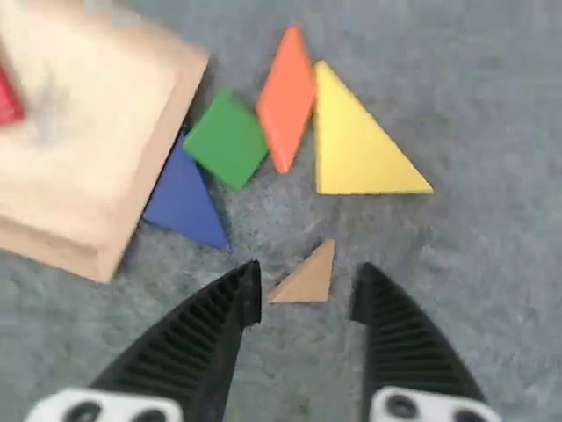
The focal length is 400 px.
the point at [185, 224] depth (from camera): 8.0 inches
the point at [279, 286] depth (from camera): 8.8 inches
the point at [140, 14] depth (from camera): 7.7 inches
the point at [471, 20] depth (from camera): 9.5 inches
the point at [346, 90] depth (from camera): 8.5 inches
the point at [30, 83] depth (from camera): 7.3 inches
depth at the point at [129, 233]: 7.7 inches
